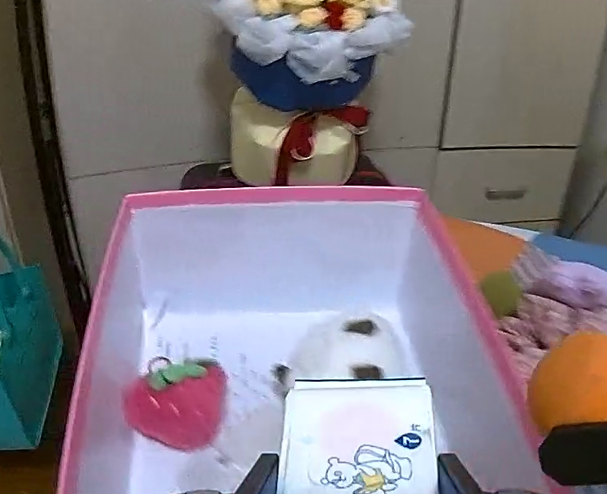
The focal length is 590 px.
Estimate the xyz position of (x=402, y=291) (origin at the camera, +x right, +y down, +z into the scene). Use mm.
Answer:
(75, 33, 444)

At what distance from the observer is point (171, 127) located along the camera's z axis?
1.010 m

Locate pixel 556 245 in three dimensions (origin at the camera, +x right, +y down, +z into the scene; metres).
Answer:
(0.266, -0.007, 0.592)

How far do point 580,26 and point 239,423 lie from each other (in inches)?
41.79

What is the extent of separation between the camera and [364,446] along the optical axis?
140 mm

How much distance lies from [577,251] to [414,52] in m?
0.574

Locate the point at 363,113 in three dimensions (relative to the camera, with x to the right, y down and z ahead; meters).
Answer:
(0.086, -0.197, 0.856)

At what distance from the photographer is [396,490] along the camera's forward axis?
128 millimetres

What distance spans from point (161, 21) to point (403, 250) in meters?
0.679

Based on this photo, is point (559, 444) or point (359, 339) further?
point (359, 339)

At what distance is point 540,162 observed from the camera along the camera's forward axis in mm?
1215

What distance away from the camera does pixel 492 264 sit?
550mm

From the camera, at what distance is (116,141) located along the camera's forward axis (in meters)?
0.998

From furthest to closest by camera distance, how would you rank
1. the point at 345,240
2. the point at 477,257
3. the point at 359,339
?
the point at 477,257 > the point at 345,240 > the point at 359,339

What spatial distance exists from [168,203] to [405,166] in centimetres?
82.6

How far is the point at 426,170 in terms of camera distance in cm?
116.9

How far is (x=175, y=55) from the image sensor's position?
94.3 centimetres

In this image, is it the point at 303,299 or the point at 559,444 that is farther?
the point at 303,299

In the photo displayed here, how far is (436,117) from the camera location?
1.109 meters

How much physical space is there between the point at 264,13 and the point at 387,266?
1.360ft

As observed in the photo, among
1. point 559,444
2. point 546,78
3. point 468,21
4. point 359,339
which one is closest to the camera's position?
point 559,444

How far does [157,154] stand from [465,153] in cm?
59.9

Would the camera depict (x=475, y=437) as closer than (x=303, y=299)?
Yes
